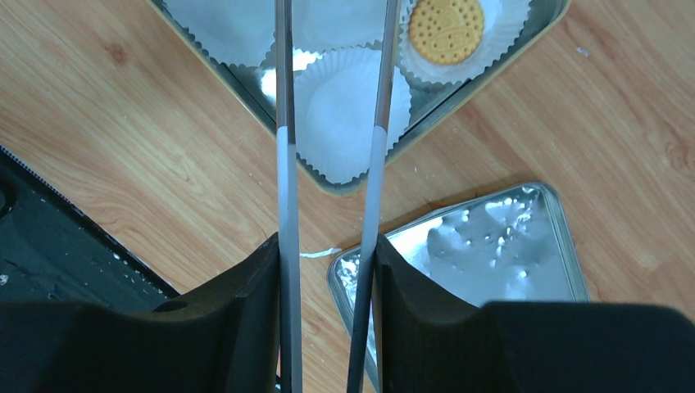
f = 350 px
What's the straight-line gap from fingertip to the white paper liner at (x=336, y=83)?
Roughly 133 mm.
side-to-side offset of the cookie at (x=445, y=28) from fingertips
72 mm to the right.
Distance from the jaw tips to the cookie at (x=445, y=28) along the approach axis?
Roughly 150 mm.
